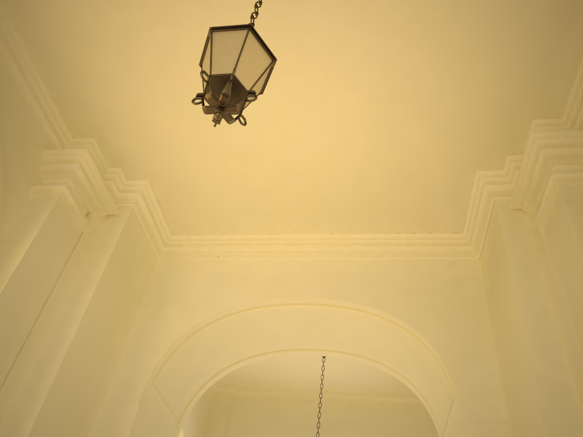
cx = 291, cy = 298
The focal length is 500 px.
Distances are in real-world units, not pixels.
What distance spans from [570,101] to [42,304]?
228 inches

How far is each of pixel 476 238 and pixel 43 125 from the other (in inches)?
211

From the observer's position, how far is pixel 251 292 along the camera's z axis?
21.8 ft

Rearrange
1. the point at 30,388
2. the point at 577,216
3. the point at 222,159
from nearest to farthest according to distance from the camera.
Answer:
the point at 577,216, the point at 30,388, the point at 222,159

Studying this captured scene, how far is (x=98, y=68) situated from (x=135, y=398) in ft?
12.0

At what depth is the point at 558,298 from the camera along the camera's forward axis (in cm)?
457

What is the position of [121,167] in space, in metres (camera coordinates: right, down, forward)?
(-2.17, -1.66, 6.35)

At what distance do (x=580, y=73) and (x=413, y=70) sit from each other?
5.14 feet

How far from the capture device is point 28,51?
5265 millimetres

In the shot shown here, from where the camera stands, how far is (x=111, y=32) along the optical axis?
5.01 metres

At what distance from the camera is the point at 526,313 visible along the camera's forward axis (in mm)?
4748

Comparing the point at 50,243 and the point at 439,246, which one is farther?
the point at 439,246

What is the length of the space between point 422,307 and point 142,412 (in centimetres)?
358

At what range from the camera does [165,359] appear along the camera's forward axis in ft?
20.7

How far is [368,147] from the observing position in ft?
18.8

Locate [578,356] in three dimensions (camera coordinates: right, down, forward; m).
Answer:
(2.40, 0.49, 4.18)

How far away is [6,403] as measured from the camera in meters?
4.70

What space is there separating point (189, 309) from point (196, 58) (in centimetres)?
302

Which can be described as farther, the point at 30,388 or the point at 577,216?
the point at 30,388

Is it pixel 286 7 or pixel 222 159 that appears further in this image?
pixel 222 159

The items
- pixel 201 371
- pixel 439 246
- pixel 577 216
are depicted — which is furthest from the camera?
pixel 201 371

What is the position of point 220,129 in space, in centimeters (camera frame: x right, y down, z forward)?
(-82, -195, 575)

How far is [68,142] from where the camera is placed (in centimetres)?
605
